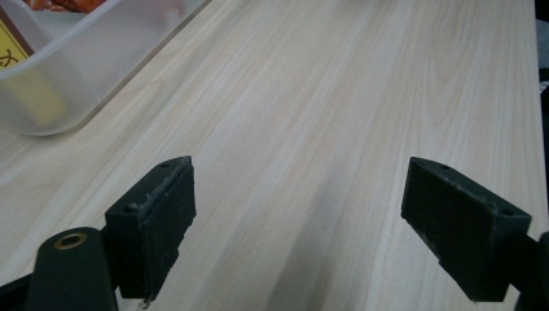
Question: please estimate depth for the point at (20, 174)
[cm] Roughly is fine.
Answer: 14

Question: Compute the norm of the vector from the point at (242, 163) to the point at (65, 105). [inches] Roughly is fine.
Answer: 4

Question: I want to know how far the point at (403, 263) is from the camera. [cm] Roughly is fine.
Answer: 14

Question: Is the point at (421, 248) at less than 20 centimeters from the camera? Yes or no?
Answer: yes

